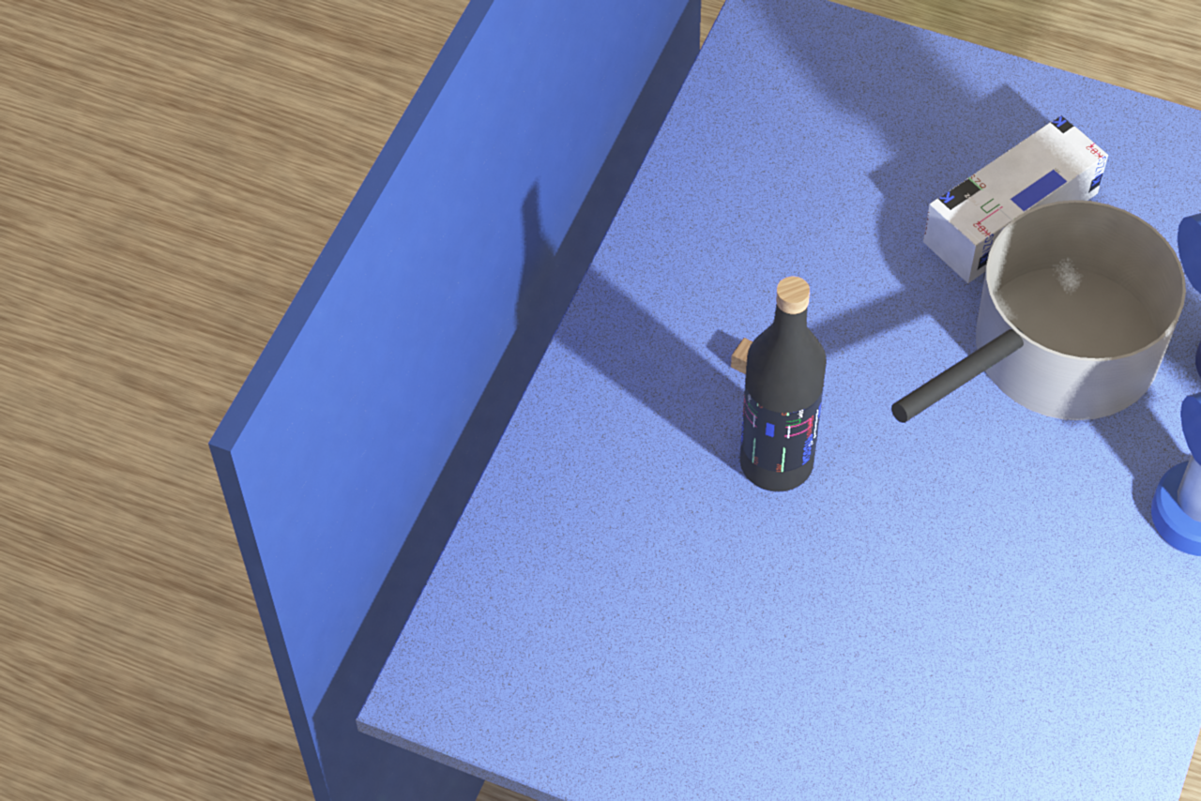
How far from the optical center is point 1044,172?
2.480m

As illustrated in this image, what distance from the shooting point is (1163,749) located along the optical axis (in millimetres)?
2194

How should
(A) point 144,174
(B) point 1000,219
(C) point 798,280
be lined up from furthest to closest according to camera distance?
(A) point 144,174
(B) point 1000,219
(C) point 798,280

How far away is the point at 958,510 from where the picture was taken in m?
2.337

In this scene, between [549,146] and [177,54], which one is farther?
[177,54]

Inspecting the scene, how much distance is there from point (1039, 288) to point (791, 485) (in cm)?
36.8

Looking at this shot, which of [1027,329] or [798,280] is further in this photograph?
[1027,329]

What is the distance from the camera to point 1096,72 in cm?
372.9

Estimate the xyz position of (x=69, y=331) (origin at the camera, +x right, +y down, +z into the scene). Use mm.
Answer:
(-796, -104, 3486)

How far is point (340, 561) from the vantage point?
86.00 inches

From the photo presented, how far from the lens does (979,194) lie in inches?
97.04

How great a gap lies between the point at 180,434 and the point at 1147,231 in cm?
155.7

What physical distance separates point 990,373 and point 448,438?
0.566 meters

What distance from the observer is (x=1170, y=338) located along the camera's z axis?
2.348 metres

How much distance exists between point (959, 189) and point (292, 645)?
0.870 meters

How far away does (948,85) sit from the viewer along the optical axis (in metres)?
2.635

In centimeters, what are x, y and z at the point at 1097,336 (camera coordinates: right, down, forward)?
(52.3, -6.8, 244.3)
